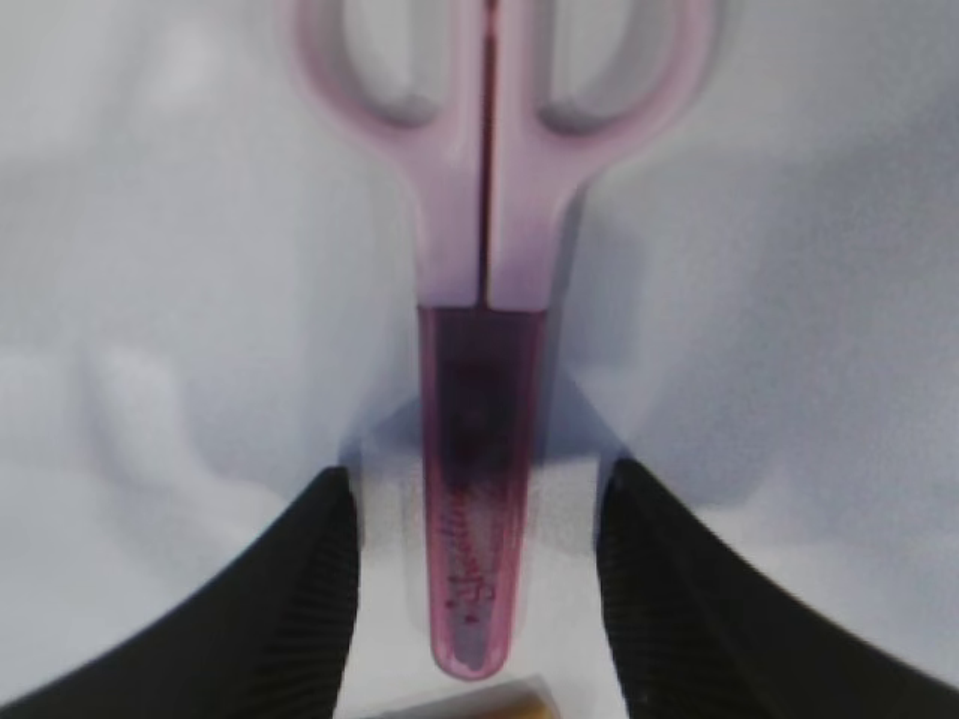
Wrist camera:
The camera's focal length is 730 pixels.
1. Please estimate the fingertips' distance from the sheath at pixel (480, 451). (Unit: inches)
Around 0.5 inches to the sheath at pixel (480, 451).
